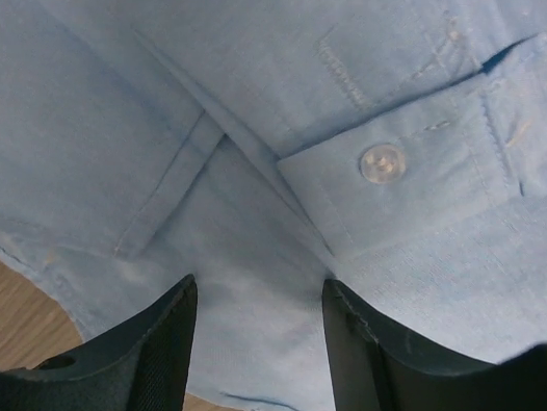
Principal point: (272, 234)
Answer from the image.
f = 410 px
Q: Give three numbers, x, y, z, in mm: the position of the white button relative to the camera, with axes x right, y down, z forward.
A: (32, -20, 117)
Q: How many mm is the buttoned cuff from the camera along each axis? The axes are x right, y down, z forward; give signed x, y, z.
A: (42, -16, 118)
